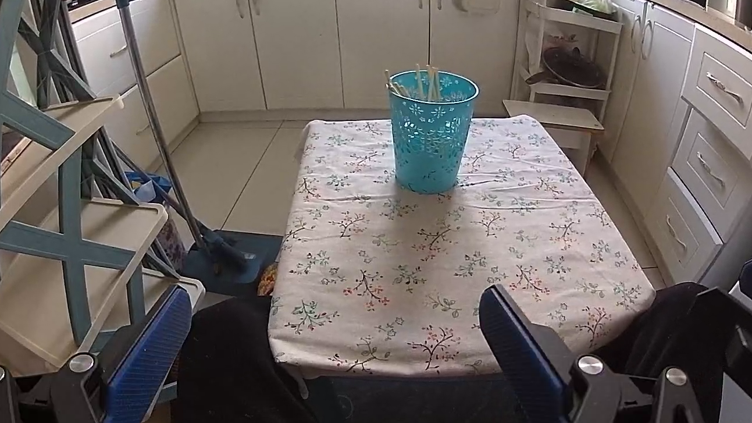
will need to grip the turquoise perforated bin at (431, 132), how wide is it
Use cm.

I'd put it at 11.6 centimeters.

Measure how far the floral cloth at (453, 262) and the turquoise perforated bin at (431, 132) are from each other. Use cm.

17.8 centimeters or so.

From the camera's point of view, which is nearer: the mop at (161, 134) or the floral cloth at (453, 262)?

The floral cloth, by the look of it.

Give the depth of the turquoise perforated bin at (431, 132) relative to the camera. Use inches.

That's 18.7 inches.

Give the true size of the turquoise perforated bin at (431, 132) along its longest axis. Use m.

Around 0.200 meters, longest side.

